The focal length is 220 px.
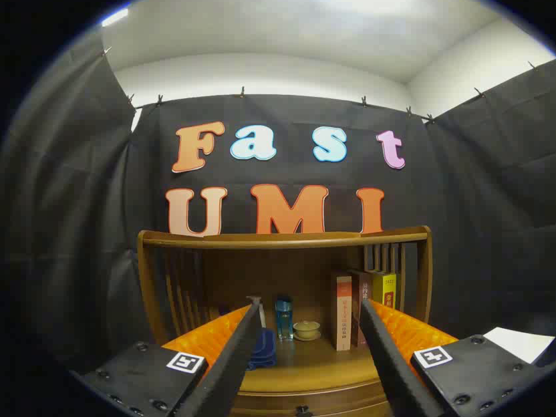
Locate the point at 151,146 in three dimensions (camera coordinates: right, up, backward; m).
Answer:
(-0.742, 0.417, -1.065)

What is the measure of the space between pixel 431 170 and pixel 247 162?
1149mm

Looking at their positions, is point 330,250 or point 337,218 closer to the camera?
point 330,250

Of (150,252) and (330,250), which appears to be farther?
(330,250)

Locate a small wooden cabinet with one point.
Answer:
(306, 411)

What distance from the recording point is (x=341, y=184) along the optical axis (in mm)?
1056

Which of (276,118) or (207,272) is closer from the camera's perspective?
(207,272)

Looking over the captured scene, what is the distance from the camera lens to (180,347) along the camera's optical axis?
0.271 feet

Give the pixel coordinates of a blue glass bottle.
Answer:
(284,317)

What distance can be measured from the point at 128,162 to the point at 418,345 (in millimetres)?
1397

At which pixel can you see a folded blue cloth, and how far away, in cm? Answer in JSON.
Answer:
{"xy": [262, 351], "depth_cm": 44.2}

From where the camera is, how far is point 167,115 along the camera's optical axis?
114.3 cm

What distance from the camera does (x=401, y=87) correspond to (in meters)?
2.029

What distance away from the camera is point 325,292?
2.214 feet

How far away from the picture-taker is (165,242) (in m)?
0.357

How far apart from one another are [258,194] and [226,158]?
292 mm

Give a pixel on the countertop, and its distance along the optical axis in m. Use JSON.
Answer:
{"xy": [309, 364], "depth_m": 0.432}

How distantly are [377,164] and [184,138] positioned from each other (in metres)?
1.096

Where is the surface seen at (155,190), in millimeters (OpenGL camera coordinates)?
(-632, 114, -994)

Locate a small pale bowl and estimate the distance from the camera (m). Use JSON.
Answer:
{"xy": [307, 331], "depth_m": 0.568}

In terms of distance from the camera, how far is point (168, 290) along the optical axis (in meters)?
0.429

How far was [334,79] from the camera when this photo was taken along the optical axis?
1.851m
